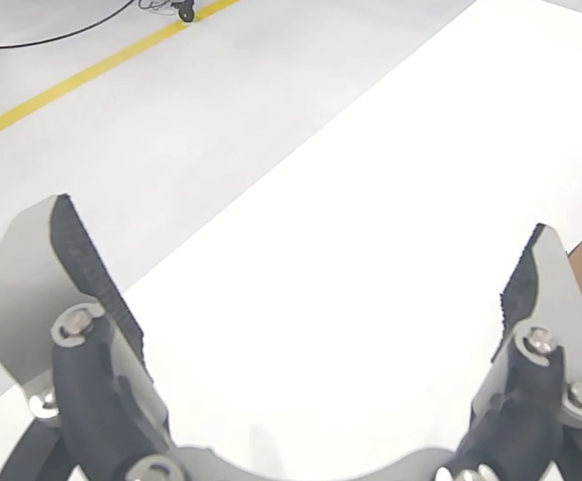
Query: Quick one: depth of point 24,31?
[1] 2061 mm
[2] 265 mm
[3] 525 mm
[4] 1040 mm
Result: [1]
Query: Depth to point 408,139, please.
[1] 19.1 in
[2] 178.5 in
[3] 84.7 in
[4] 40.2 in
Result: [1]
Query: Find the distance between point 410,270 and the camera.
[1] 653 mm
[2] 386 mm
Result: [2]
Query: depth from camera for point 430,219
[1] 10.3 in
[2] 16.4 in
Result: [2]
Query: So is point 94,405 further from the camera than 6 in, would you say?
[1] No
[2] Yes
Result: [1]
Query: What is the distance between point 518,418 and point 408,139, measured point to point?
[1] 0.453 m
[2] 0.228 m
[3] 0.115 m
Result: [1]
